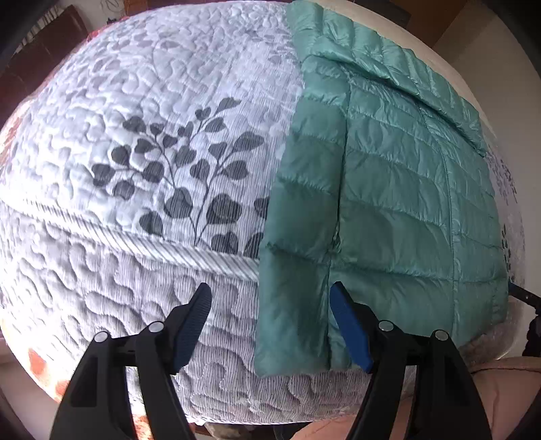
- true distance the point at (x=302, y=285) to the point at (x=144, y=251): 11.4 cm.
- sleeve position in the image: (x=301, y=237)
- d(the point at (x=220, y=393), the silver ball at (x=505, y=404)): No silver ball in view.
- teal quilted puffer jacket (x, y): (x=399, y=190)
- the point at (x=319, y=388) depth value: 12.4 cm.
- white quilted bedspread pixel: (x=142, y=142)
